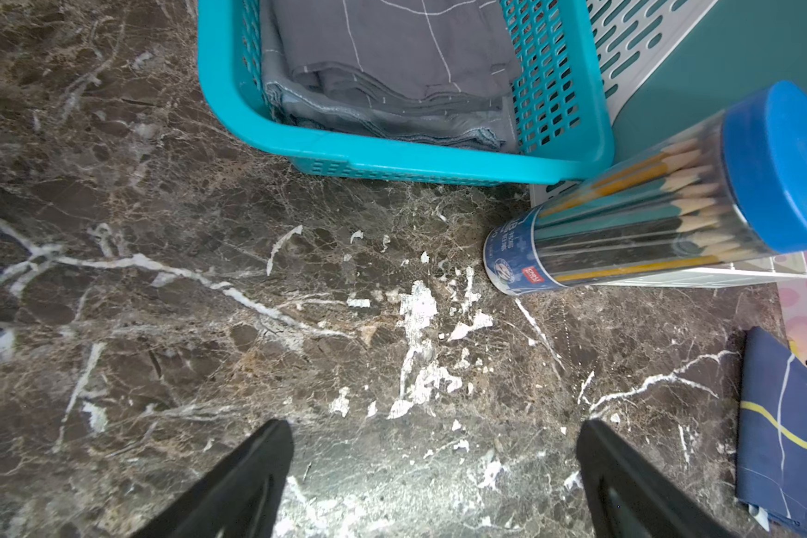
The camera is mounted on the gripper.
How should I move, left or right, to get my gripper in line with the blue lid @ column 781, row 155? Tell me briefly.
Right for the blue lid @ column 781, row 155.
The teal basket @ column 562, row 122: how do the jaws need to move on all three axes to get there? A rough figure will do. Tell me briefly.
It's 4 inches right, 3 inches up and 8 inches forward.
Estimate how much forward motion is left before the fingertips draw even with the blue lid @ column 781, row 155. A rough figure will do. Tell me briefly.
2 inches ahead.
